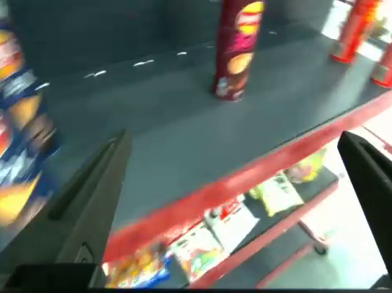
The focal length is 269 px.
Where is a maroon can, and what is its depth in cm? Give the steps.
Location: (236, 49)
Edges: (215, 45), (254, 51)
Span in the image = √((254 − 215)² + (51 − 45)²) = 39 px
Real span ≈ 6.8 cm
Distance from the camera = focal length × real span / span in the image = 269 × 6.8 / 39 = 46.9 cm
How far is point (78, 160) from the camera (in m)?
0.396
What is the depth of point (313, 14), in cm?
75.9
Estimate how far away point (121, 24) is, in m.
0.470
